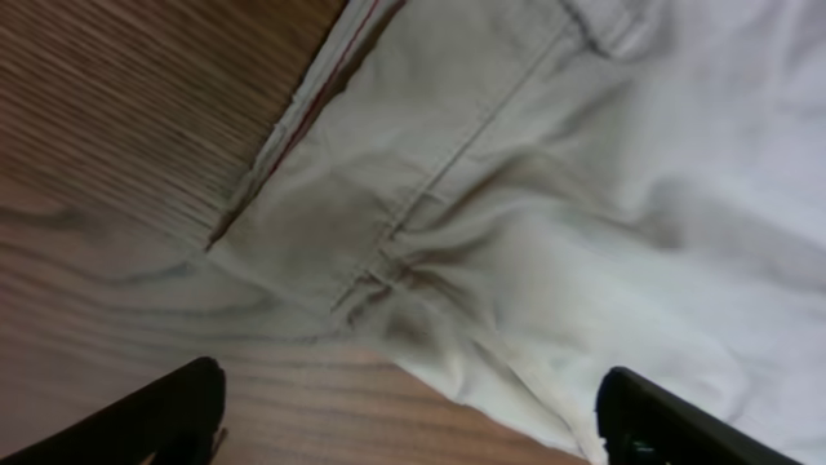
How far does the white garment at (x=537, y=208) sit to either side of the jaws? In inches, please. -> right 1.7
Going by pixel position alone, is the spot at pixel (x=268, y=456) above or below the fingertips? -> below
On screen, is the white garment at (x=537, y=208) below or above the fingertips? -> above
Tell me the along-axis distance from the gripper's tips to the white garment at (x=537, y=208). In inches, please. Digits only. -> 2.4
